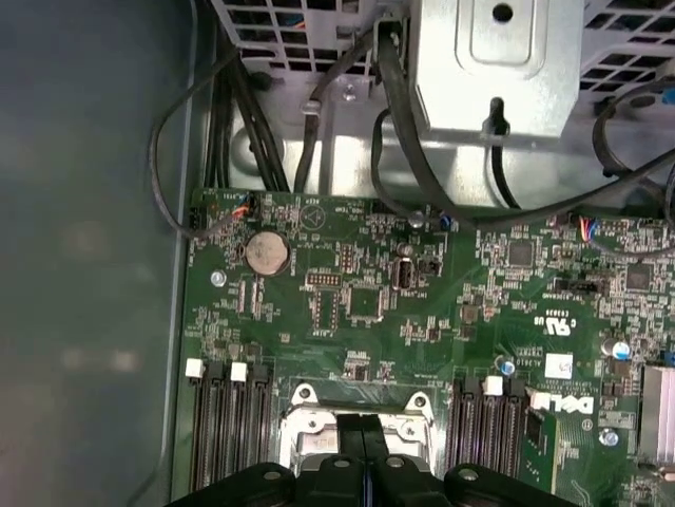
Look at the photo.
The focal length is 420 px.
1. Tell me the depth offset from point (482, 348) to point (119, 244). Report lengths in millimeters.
-52
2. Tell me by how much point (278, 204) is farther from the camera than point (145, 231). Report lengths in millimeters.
37
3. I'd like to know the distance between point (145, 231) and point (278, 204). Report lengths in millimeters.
63
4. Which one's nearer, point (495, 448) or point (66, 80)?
point (66, 80)
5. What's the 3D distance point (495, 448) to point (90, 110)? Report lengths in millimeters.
216
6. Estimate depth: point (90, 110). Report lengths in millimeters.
128
